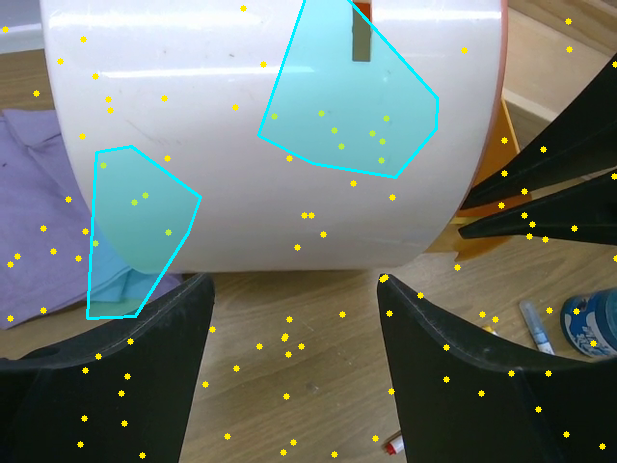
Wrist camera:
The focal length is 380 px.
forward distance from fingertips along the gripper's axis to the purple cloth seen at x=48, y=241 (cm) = 10
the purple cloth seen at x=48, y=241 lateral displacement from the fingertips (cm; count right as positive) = -20
